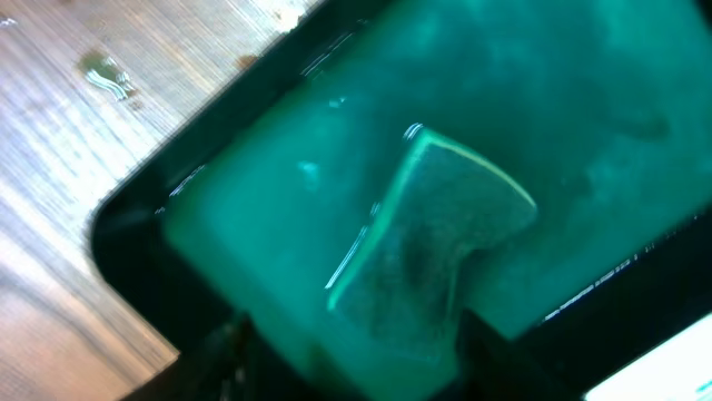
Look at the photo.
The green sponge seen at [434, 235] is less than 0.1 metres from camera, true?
No.
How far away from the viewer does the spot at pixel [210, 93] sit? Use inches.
Approx. 6.4 inches.
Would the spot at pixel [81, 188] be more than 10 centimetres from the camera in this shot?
Yes.
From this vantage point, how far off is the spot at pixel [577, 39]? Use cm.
Approx. 15.9 centimetres.
